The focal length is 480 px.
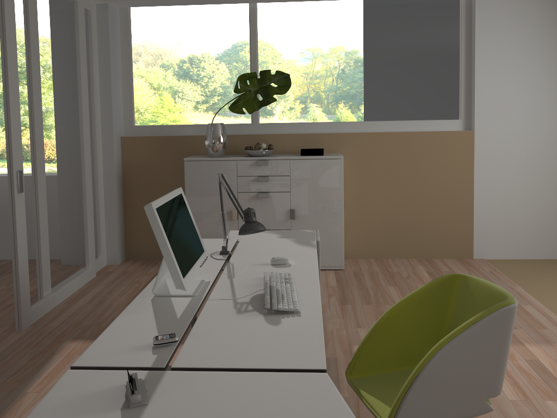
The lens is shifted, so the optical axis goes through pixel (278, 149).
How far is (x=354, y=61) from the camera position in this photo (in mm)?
4921

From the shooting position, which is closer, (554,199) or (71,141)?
(71,141)

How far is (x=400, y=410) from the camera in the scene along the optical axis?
1551 millimetres

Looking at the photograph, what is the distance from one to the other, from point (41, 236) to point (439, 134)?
12.2 ft

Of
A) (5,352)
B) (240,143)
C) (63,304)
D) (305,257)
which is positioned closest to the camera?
(305,257)

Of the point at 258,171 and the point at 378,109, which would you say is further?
the point at 378,109

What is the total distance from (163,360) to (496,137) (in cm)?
420

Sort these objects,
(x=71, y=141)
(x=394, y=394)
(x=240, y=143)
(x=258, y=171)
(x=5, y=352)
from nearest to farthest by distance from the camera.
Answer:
(x=394, y=394) → (x=5, y=352) → (x=71, y=141) → (x=258, y=171) → (x=240, y=143)

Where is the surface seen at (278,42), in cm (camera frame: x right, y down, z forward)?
(0, -111, 495)

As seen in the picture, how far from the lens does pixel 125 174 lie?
5024 millimetres

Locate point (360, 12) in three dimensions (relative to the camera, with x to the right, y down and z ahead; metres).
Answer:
(0.84, -1.40, 4.88)

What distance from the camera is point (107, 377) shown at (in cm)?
143

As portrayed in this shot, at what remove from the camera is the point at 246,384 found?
1378 millimetres

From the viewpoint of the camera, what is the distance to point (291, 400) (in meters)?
1.29

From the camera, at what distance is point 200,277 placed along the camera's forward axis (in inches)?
91.4

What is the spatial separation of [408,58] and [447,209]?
5.20ft

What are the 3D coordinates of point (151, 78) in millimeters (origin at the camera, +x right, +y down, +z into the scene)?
(-1341, -750, 5053)

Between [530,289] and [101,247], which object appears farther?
[101,247]

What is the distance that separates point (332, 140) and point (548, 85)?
7.14ft

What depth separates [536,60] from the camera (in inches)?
185

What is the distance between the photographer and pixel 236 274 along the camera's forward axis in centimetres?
237

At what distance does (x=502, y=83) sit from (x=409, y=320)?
3552 millimetres

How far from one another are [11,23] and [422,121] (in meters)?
3.72
